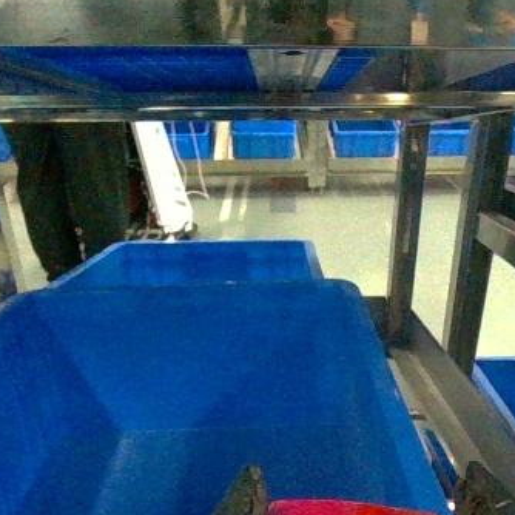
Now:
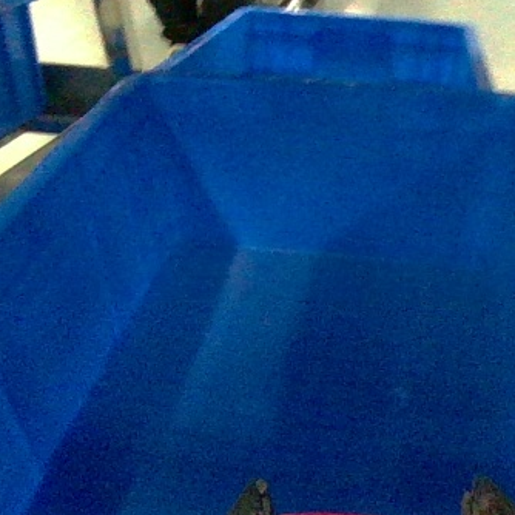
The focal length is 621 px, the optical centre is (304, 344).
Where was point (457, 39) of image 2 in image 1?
[299, 251]
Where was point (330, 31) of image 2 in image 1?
[195, 254]
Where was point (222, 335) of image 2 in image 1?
[109, 509]
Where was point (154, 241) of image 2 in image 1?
[41, 433]
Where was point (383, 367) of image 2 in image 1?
out of view
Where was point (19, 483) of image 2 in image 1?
out of view
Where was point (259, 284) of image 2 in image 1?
[142, 461]
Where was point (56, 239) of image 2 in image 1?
out of view
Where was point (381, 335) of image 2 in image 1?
hidden
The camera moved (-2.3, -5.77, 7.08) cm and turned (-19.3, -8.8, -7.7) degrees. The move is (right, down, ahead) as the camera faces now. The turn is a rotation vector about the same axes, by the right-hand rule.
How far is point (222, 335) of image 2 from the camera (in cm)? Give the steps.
Same point in image 1: (109, 509)
Lens distortion: small
Corrected for the turn = (109, 509) rotated by (19.3, 8.8, 7.7) degrees = (208, 275)
Shift in y = 275 - 335 = -60 px
Pixels from centre = 275 - 344 = -69 px
Depth = (focal length * move down - pixels from centre * move ahead) / shift = (621 * (-5.77) - (-69) * 7.08) / (-60) = (-3583.17 - (-488.52)) / (-60) = -3094.65 / (-60) = 51.6 cm
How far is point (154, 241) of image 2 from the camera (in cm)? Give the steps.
Same point in image 1: (41, 433)
Lens distortion: small
Corrected for the turn = (41, 433) rotated by (19.3, 8.8, 7.7) degrees = (149, 194)
Shift in y = 194 - 241 = -47 px
Pixels from centre = 194 - 344 = -150 px
Depth = (focal length * move down - pixels from centre * move ahead) / shift = (621 * (-5.77) - (-150) * 7.08) / (-47) = (-3583.17 - (-1062)) / (-47) = -2521.17 / (-47) = 53.6 cm
